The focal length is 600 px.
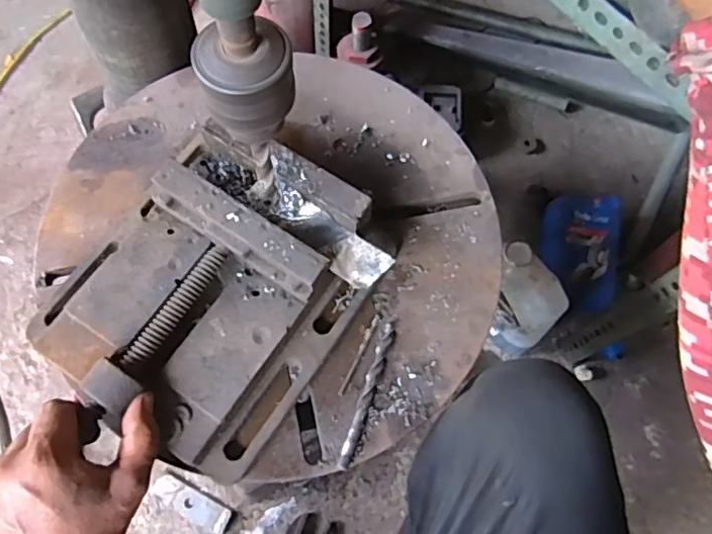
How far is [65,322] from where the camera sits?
443 millimetres

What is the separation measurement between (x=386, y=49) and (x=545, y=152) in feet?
1.18

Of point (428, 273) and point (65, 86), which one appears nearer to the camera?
point (428, 273)

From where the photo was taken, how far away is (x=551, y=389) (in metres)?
0.43

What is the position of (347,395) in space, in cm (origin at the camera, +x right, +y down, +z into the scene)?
(-0.7, 10.1, 47.3)

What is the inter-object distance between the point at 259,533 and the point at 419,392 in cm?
46.2

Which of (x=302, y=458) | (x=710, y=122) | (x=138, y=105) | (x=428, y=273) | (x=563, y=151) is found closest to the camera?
(x=710, y=122)

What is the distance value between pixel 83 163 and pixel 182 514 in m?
0.51

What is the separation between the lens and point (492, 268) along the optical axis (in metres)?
0.52

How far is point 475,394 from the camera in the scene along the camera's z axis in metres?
0.45

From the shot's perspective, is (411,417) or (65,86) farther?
(65,86)

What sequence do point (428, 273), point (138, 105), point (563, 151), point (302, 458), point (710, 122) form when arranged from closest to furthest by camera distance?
point (710, 122), point (302, 458), point (428, 273), point (138, 105), point (563, 151)

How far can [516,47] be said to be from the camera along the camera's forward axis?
1088mm

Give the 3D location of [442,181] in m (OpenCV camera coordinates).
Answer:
(0.079, -0.078, 0.551)

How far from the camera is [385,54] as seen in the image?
3.782 ft

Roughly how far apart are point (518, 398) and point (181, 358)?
243 millimetres

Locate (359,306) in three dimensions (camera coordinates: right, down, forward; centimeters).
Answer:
(0.3, 3.3, 49.6)

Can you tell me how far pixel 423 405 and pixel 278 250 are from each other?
0.17 m

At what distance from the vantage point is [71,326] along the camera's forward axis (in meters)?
0.44

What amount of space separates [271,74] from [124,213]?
0.859ft

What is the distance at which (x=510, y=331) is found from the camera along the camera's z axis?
83.1cm

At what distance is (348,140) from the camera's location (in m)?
0.56

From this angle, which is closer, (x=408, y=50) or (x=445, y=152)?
(x=445, y=152)
